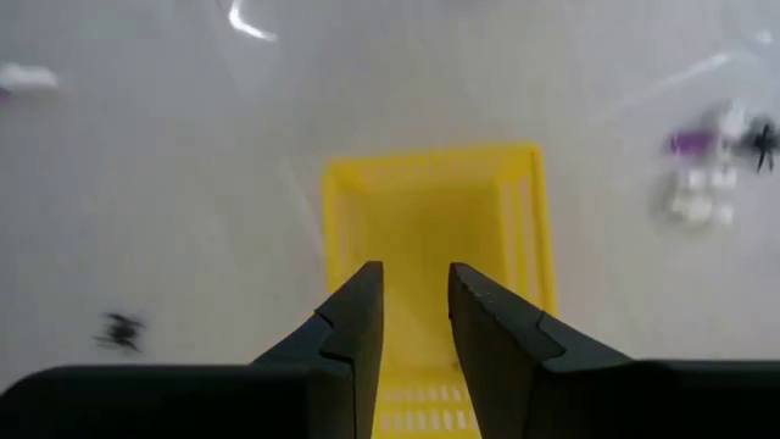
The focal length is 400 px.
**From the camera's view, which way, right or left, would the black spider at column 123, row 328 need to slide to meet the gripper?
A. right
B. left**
A

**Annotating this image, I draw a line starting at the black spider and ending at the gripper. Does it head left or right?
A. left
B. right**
B

